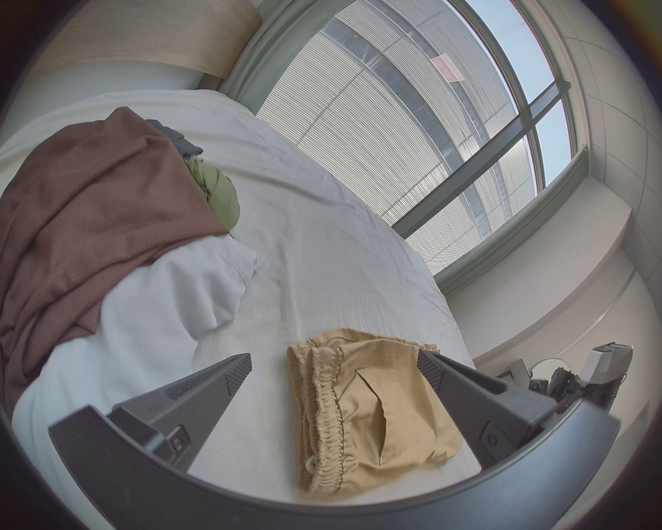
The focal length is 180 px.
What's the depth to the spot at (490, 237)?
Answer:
136.9 cm.
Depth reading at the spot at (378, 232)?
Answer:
84.8 cm.
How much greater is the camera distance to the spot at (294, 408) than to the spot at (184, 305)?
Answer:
3.9 cm.
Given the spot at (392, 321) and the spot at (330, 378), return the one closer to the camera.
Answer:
The spot at (330, 378).
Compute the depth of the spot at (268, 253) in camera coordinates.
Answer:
26.5 cm.
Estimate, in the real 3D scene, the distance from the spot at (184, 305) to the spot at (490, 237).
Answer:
210.7 cm.
